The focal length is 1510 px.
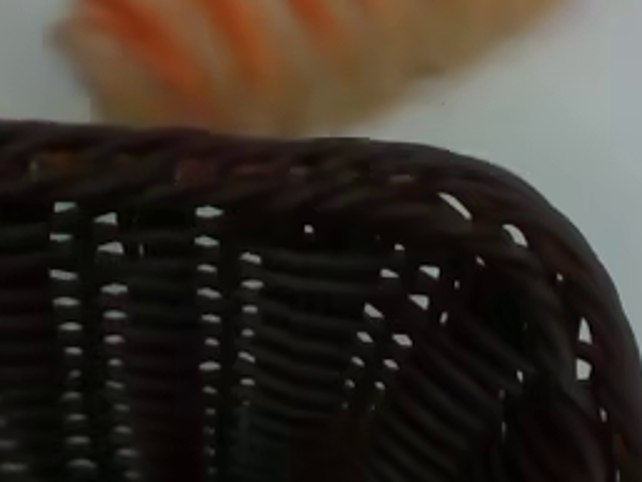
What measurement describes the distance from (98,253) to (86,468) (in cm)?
6.1

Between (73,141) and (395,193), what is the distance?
0.051 m

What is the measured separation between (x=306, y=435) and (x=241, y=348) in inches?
1.12

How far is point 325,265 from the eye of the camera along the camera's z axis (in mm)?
246

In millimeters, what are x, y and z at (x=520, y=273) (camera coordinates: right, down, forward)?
(31, 5, 232)

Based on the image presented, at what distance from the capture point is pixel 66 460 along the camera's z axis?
0.282m

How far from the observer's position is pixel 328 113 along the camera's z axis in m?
0.366

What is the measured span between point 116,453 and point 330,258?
67 millimetres

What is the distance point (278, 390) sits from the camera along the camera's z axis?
271mm

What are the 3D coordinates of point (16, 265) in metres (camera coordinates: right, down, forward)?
(-0.049, 0.004, 0.241)

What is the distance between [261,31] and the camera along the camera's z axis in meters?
0.344

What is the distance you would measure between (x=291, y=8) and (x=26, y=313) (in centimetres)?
12.6

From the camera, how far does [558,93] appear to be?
1.310 ft

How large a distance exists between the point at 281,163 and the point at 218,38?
10.9 cm

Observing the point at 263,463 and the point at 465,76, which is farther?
the point at 465,76

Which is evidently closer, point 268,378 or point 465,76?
point 268,378

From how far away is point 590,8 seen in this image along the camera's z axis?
42.2cm

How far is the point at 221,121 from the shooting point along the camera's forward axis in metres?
0.345

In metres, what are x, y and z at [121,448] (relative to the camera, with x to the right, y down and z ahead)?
(-0.037, 0.039, 0.282)

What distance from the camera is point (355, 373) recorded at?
0.265 m
